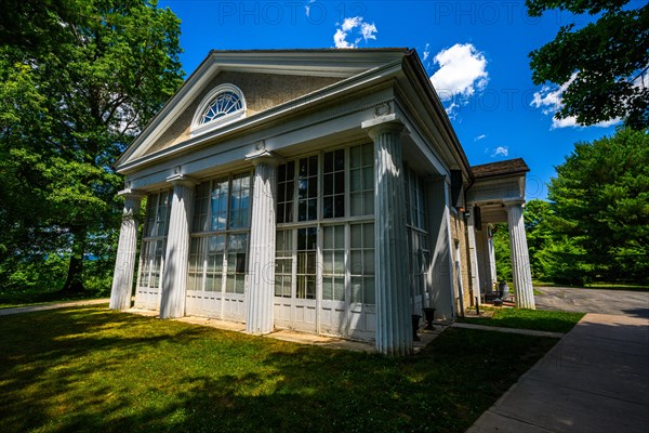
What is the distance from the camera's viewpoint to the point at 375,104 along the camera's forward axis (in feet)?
18.0

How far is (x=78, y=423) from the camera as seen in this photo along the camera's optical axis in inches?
114

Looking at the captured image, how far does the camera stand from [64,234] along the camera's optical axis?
751cm

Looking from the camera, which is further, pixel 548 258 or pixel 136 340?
pixel 548 258

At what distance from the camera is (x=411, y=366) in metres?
4.38

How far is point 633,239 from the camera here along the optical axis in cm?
1752

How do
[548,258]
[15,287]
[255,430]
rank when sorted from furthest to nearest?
[548,258], [15,287], [255,430]

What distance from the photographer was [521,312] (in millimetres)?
9617

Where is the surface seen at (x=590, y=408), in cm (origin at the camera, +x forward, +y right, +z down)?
(302, 301, 218)

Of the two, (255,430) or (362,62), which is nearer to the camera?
(255,430)

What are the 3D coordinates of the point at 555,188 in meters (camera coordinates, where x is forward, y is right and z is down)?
(23.25, 20.19, -2.41)

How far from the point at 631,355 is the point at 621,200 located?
18.9 metres

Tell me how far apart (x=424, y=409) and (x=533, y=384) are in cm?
182

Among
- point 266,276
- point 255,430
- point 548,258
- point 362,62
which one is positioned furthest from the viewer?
point 548,258

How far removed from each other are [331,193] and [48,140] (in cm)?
1431

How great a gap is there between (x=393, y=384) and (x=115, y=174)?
15.7 metres

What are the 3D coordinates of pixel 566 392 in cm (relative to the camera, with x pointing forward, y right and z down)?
(341, 310, 226)

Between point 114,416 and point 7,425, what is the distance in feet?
3.43

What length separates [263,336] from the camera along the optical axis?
6312 millimetres

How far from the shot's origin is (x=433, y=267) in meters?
8.27

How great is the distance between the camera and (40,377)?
4.15 m

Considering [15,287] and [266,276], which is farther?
[15,287]

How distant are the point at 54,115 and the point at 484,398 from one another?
18.8 meters
